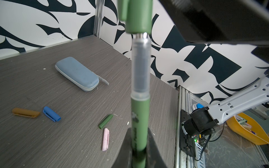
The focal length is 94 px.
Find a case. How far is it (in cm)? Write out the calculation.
Pixel: (77, 73)
Opposite edges: (59, 60), (96, 86)
Apparent span = sqrt((96 - 59)**2 + (86 - 60)**2) = 45 px
True span ~ 17.8 cm
Depth = focal length * true span / apparent span = 94 * 17.8 / 45 = 37.2 cm
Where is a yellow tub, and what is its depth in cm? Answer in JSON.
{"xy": [247, 131], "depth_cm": 54.5}
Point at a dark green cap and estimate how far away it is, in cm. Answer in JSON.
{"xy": [106, 121], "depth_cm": 32.7}
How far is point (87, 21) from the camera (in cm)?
61.6
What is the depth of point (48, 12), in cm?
41.4
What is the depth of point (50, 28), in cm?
45.2
